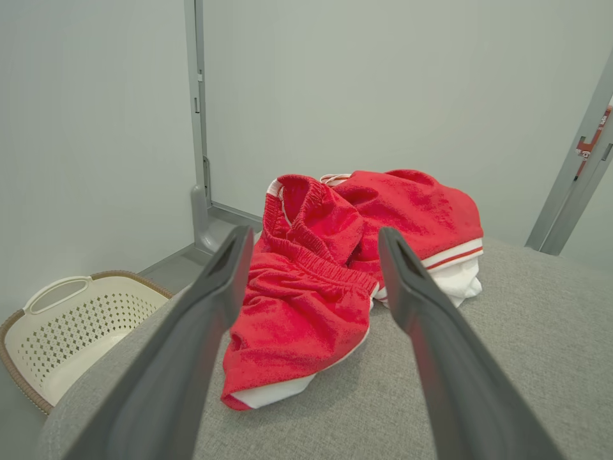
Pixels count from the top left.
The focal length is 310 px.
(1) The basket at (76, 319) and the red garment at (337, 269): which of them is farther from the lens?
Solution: The basket
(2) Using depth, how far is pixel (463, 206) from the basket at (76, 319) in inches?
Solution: 28.1 inches
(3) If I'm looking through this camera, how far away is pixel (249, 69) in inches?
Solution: 33.5 inches
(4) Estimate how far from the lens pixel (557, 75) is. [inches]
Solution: 22.7 inches
